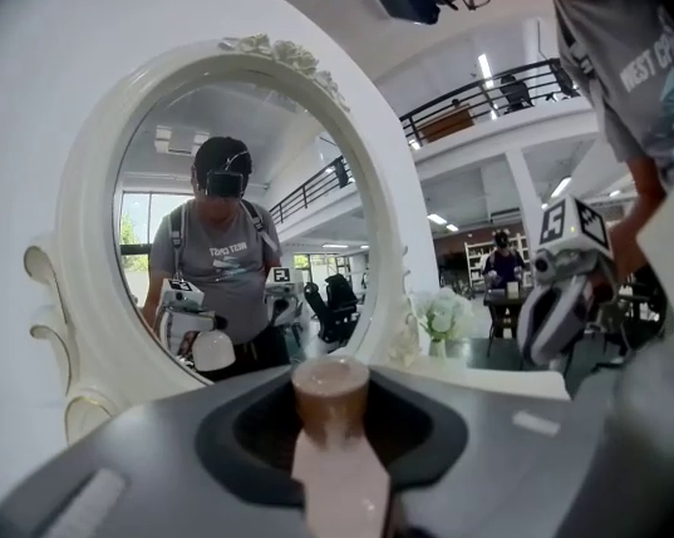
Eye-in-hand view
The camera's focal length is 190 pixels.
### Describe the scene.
A wide-angle view shows an ornate white oval mirror in a bright, two-level indoor space. The mirror reflects a person in a grey T-shirt wearing a headset and holding devices with black-and-white square markers. Another person stands in the background near shelves, and a railing runs along the upper level.

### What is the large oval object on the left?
An ornate white-framed mirror

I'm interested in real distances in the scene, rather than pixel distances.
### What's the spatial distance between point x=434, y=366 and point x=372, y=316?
About 24.7 cm

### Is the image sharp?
No, it is somewhat soft and hazy, with strong wide-angle distortion.

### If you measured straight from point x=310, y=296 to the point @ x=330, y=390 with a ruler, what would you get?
About 268.0 cm

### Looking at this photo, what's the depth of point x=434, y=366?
About 45.1 cm

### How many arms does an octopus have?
An octopus has eight arms.

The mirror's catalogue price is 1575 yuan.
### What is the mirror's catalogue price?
1575 yuan

